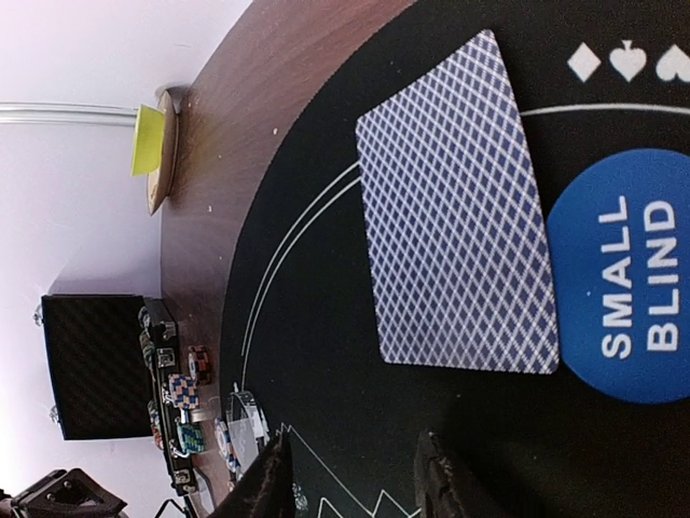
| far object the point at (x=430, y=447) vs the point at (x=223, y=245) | The point at (x=223, y=245) |
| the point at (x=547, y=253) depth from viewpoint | 2.8 in |
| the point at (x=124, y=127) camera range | 22.8 in |
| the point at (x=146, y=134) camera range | 17.3 in |
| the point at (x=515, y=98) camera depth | 3.0 in |
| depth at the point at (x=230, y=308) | 9.7 in |
